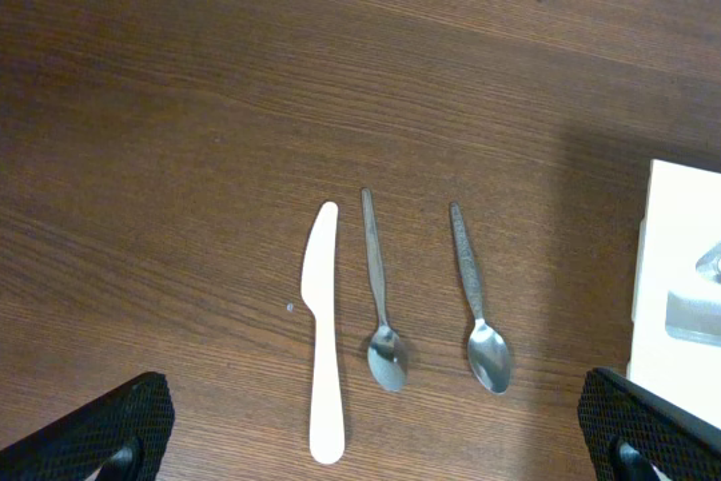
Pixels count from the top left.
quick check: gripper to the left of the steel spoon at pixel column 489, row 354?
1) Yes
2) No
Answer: 1)
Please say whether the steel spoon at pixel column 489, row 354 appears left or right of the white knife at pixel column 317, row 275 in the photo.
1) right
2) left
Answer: 1)
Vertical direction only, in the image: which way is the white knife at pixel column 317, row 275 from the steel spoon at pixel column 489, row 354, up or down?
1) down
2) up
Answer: 2)
